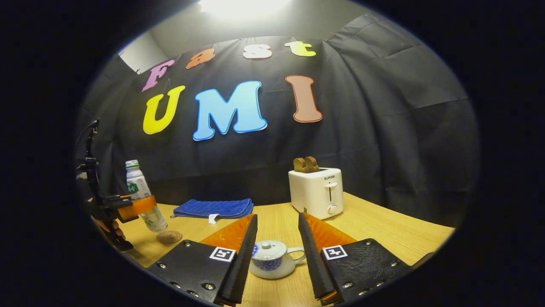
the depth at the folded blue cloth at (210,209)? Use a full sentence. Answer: The picture puts the folded blue cloth at (210,209) at a depth of 492 mm.
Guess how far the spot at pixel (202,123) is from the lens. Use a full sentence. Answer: The spot at pixel (202,123) is at a depth of 572 mm.
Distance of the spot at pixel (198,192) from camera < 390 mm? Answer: Nope
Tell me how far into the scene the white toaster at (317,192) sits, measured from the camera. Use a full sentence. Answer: The camera sees the white toaster at (317,192) at a depth of 346 mm.
